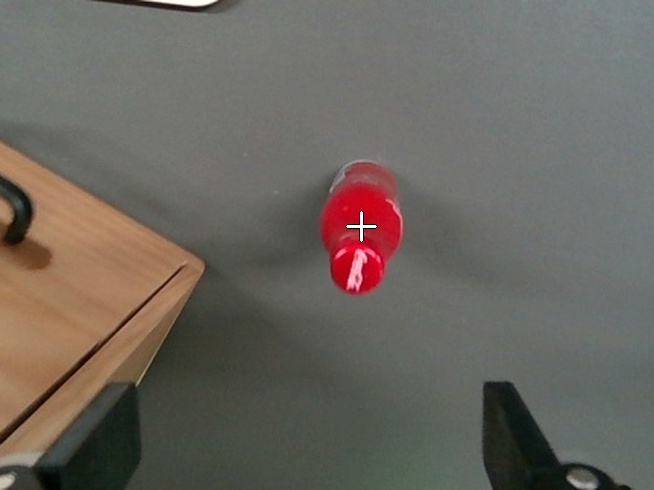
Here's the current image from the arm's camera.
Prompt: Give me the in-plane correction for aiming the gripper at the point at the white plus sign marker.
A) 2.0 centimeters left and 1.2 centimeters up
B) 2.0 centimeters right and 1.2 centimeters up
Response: B

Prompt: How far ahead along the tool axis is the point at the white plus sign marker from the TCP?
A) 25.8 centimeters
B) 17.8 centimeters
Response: B

